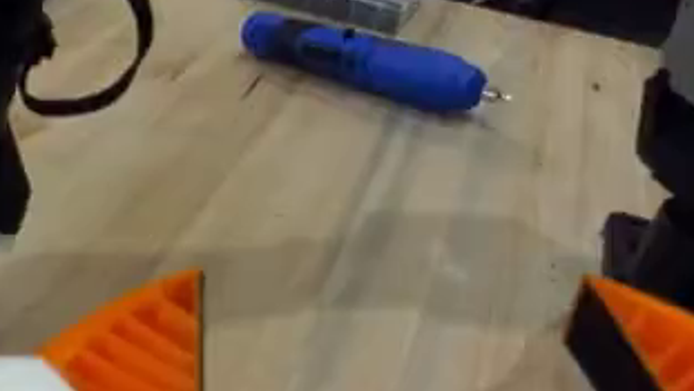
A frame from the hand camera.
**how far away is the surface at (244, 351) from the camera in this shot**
The depth of the surface at (244, 351) is 40.6 cm.

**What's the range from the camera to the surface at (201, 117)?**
The surface at (201, 117) has a depth from the camera of 60.9 cm.

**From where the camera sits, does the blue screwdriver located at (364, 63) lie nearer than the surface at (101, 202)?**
nope

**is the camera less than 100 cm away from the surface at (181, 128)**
yep

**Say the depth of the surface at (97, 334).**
Measured from the camera, the surface at (97, 334) is 16.0 cm away.

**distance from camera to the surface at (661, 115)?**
The surface at (661, 115) has a depth from the camera of 43.1 cm.

